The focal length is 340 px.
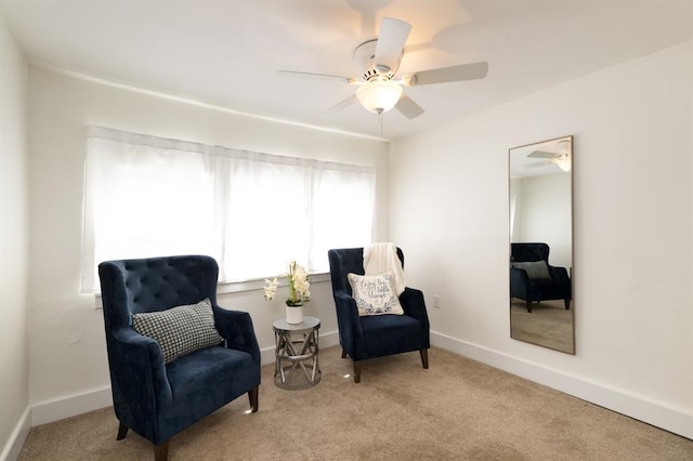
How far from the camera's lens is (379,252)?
349 centimetres

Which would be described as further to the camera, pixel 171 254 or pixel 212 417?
pixel 171 254

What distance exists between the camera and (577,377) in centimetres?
256

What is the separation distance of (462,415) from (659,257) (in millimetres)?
1617

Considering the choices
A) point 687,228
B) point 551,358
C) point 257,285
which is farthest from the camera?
point 257,285

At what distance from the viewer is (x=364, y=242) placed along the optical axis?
398 cm

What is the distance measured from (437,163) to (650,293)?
6.82ft

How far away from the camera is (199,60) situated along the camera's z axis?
223cm

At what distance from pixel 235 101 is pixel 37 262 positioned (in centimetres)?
184

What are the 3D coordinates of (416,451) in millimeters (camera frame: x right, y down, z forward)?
(393, 1247, 1938)

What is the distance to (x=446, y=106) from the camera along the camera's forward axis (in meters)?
3.09

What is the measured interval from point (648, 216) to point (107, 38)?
3.49m

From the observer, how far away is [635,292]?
7.50 feet

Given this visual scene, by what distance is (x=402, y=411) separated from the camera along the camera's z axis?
2357 millimetres

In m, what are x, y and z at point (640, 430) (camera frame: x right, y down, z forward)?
(1.82, 1.24, 2.13)

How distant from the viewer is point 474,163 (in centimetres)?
330

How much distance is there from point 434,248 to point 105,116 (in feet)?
10.3

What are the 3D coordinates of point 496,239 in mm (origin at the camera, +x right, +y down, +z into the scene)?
(1359, 83, 3119)

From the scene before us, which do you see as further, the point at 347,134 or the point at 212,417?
the point at 347,134

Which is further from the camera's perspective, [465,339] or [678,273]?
[465,339]

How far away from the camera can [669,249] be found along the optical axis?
214 centimetres

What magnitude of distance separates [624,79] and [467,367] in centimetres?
251

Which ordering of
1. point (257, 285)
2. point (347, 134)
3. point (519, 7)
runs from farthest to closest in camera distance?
1. point (347, 134)
2. point (257, 285)
3. point (519, 7)
